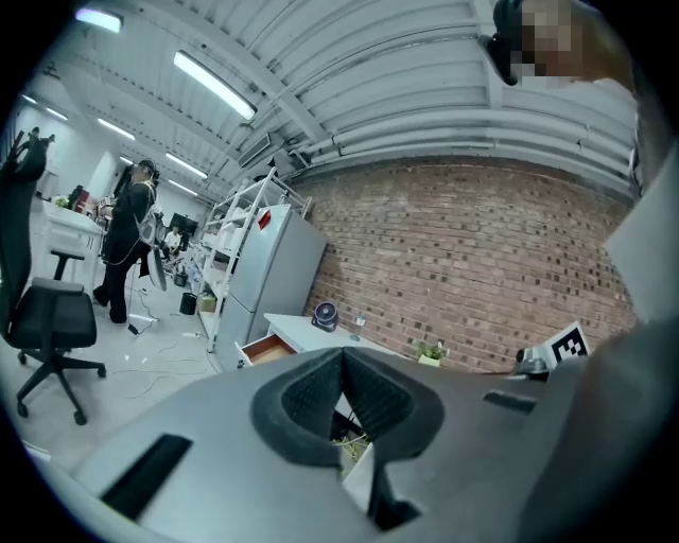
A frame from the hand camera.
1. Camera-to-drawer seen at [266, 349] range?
Around 0.94 m.
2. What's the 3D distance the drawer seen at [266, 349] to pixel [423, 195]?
Roughly 1.69 m in a straight line.
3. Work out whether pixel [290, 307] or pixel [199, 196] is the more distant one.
Pixel [199, 196] sits farther back.
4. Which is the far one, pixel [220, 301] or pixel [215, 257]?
The farther one is pixel [215, 257].
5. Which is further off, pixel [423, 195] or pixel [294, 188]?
Pixel [294, 188] is further away.
